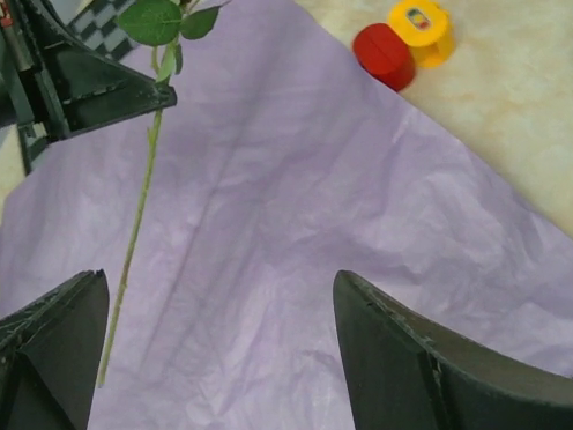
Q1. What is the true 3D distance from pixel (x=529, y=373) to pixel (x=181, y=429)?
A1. 40.6 centimeters.

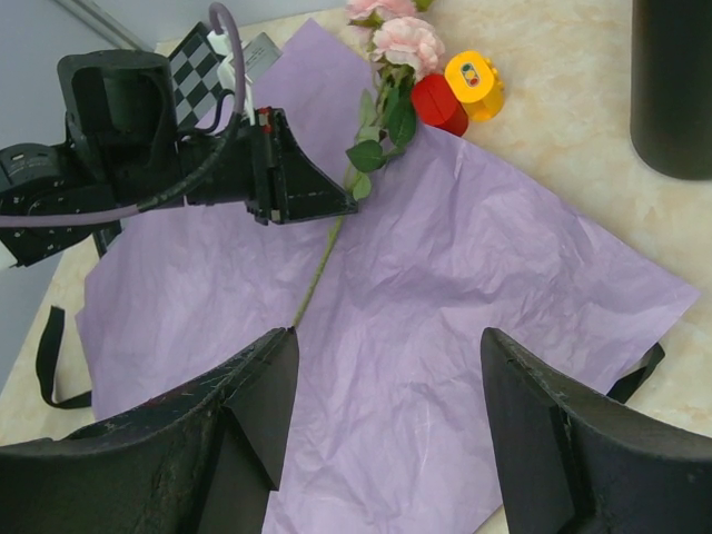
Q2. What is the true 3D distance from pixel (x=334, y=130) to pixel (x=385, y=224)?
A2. 15.4 centimeters.

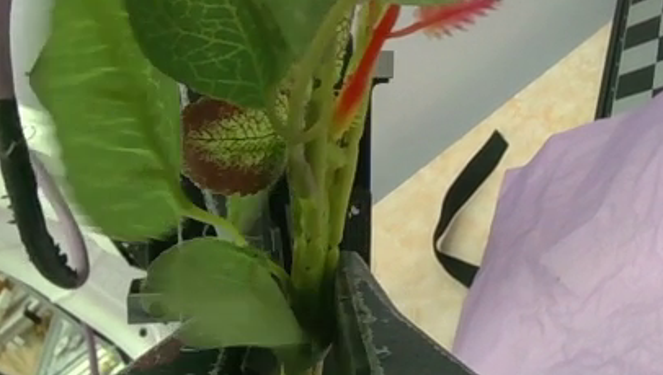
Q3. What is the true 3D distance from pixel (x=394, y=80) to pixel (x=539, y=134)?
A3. 19.3 centimeters.

